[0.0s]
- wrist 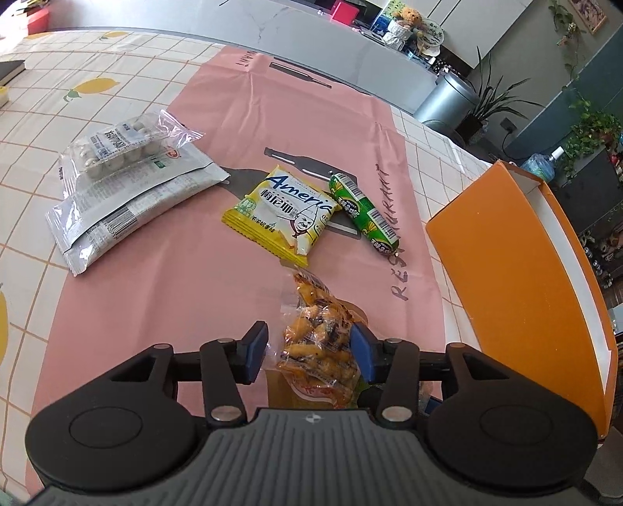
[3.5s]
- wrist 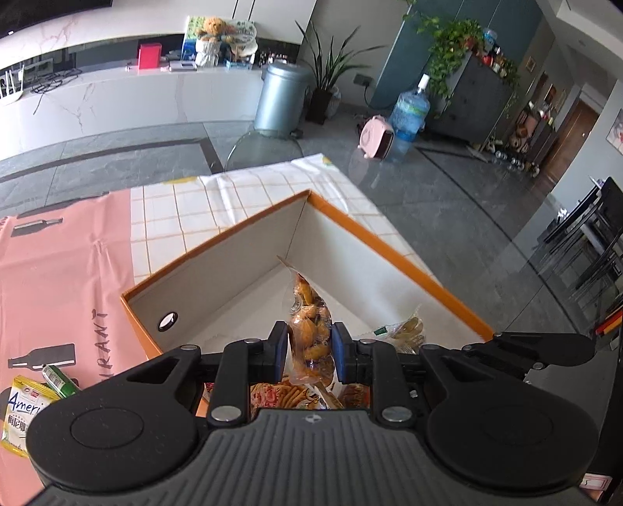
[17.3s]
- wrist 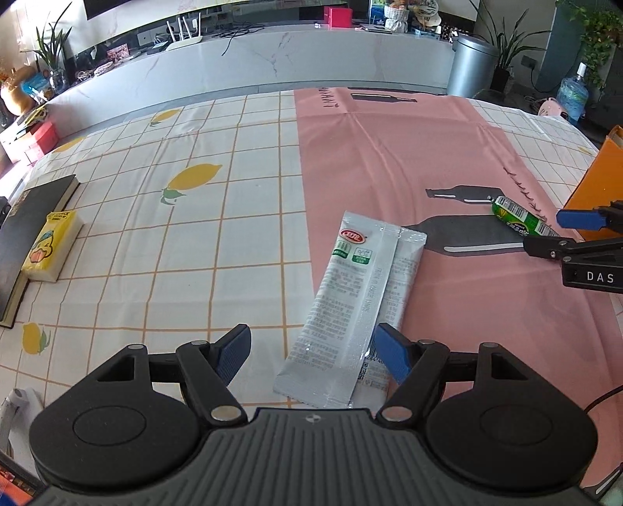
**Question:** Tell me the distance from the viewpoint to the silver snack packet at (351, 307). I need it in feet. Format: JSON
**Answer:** {"estimate_ft": 0.6}

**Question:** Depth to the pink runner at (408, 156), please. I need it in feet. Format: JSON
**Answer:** {"estimate_ft": 0.9}

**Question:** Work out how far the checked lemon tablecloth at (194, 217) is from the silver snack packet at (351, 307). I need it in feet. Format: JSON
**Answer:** {"estimate_ft": 0.5}

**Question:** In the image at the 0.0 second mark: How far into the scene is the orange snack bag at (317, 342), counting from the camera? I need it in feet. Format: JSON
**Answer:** {"estimate_ft": 0.5}

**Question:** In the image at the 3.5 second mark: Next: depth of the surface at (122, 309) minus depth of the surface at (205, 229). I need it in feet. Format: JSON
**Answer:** {"estimate_ft": -0.3}

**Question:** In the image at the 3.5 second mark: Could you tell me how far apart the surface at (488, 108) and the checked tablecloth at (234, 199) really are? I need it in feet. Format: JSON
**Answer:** {"estimate_ft": 10.2}

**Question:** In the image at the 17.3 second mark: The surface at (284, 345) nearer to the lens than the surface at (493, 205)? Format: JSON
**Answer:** {"estimate": true}

